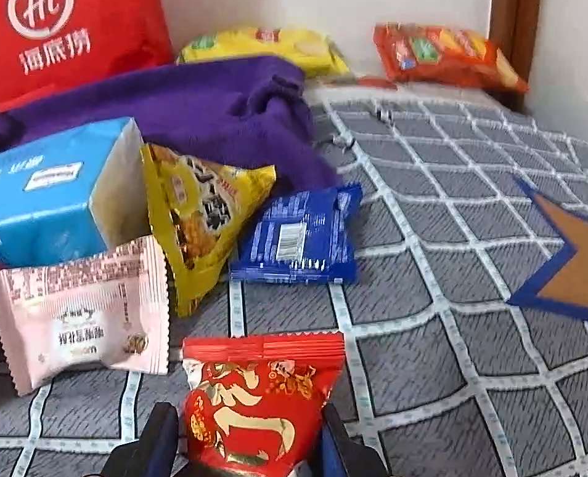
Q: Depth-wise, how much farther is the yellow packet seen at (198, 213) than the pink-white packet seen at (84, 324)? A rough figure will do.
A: ~2 centimetres
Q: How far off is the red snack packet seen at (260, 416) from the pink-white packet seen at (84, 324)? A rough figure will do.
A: ~8 centimetres
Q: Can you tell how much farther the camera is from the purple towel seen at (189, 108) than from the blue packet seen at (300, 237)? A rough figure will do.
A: ~16 centimetres
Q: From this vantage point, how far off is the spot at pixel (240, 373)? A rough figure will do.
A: ~10 centimetres
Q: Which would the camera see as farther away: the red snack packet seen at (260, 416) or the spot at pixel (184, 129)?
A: the spot at pixel (184, 129)
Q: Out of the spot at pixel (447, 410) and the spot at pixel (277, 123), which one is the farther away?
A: the spot at pixel (277, 123)
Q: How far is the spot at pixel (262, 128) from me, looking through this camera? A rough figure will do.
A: ~20 centimetres
